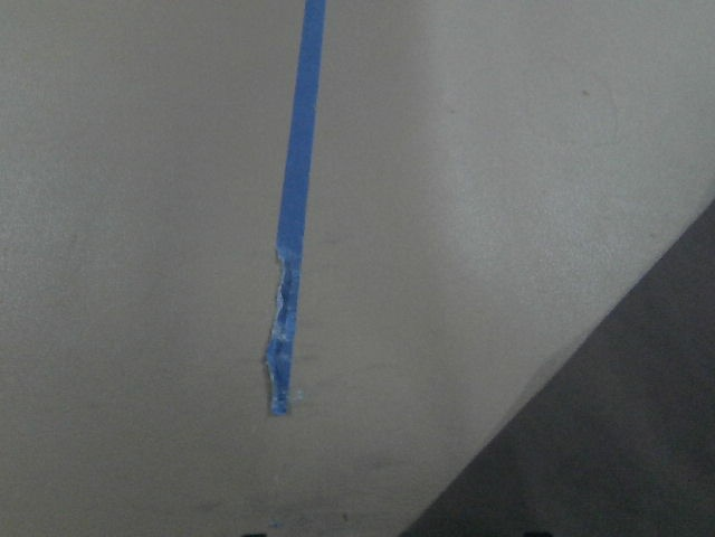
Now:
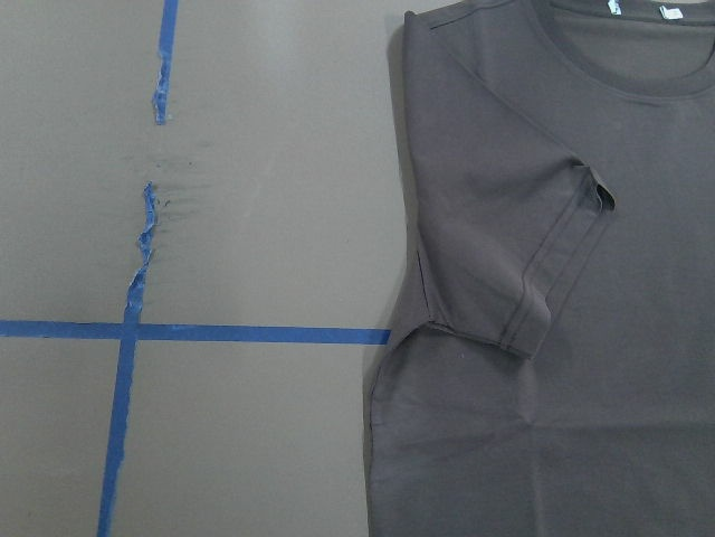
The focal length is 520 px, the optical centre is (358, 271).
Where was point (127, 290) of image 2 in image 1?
out of view
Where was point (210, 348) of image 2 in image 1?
out of view
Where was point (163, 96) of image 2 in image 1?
[285, 345]
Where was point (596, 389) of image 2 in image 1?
out of view
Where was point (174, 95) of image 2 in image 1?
[307, 341]
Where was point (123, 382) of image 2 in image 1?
out of view
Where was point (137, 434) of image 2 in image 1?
out of view
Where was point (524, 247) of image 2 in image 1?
out of view
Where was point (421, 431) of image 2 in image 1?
out of view
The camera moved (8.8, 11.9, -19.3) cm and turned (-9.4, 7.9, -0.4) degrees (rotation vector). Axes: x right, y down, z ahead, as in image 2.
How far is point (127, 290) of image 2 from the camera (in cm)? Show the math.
Same point in image 1: out of view, so can't triangulate
Estimated depth ≈ 32.7 cm
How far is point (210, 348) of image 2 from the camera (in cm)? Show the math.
Same point in image 1: out of view, so can't triangulate
Estimated depth ≈ 32.4 cm
